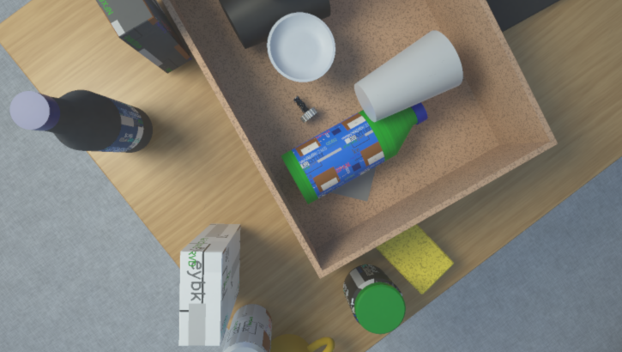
Give me the depth of the bottle near (x=348, y=150).
A. 95.5 centimetres
B. 53.3 centimetres
B

What distance separates the point at (x=234, y=210) from the camera?
A. 36.9 centimetres
B. 97.2 centimetres
C. 59.9 centimetres
C

Estimate depth: the box near (x=208, y=284).
A. 41.9 centimetres
B. 8.9 centimetres
C. 14.9 centimetres
D. 25.0 centimetres
A

Is the point at (x=512, y=69) at a shallower depth than the sponge near (x=416, y=257)?
A. No
B. Yes
B

